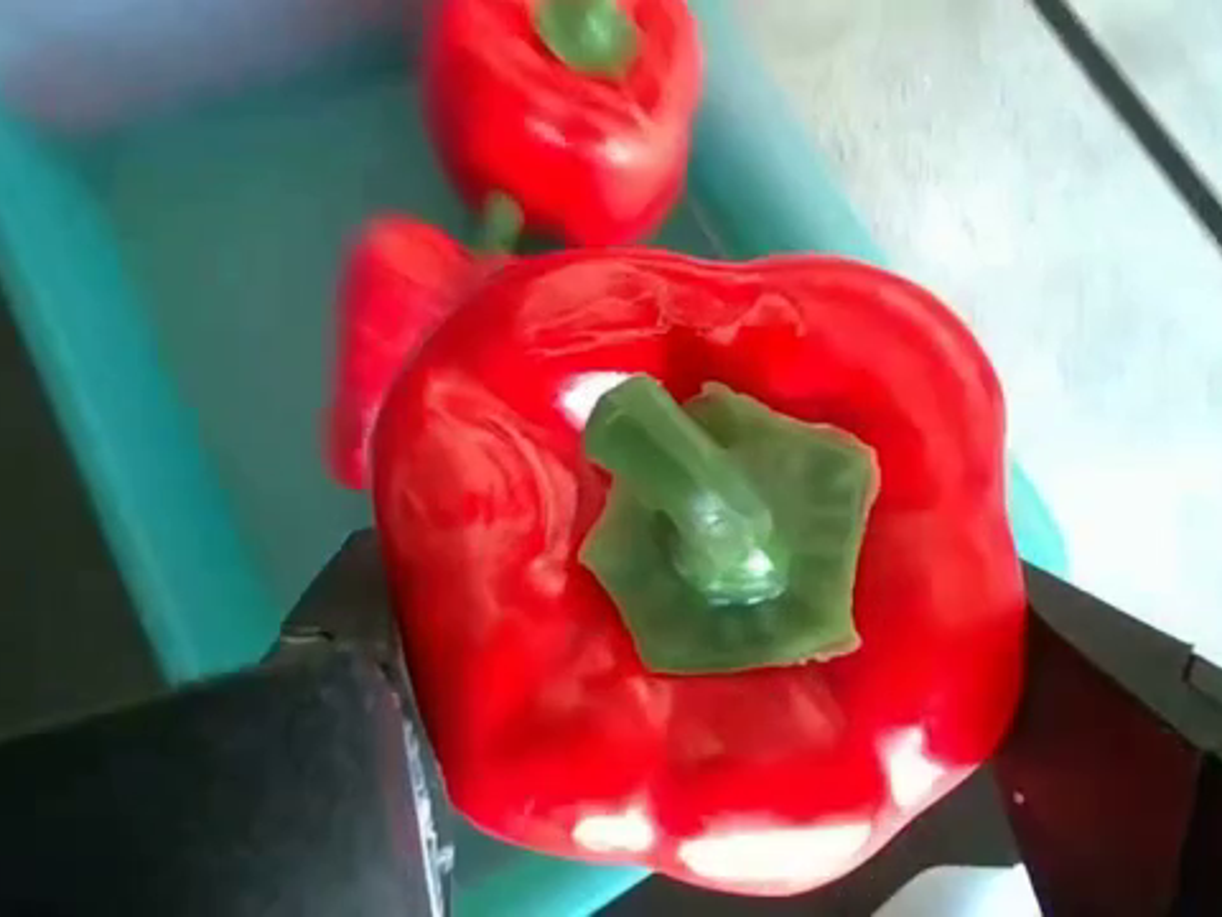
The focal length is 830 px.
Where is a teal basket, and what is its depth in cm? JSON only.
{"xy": [169, 215], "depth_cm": 24.8}
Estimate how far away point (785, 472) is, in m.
0.082
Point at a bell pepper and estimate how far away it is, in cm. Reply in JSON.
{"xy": [691, 436], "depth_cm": 8.0}
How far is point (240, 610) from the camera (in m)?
0.208
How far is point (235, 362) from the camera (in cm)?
23.9
